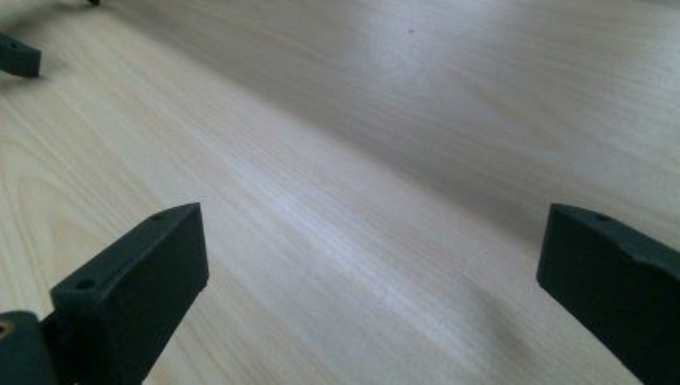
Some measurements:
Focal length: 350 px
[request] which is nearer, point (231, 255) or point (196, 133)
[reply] Point (231, 255).
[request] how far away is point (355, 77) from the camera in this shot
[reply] 16.3 centimetres.
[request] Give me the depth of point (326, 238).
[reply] 11.4 centimetres.
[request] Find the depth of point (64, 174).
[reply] 13.7 centimetres.
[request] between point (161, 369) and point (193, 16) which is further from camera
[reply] Point (193, 16).
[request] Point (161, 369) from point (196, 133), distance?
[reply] 9.1 centimetres.
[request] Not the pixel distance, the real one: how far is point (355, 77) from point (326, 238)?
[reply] 8.5 centimetres.
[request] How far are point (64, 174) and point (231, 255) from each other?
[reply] 8.3 centimetres.
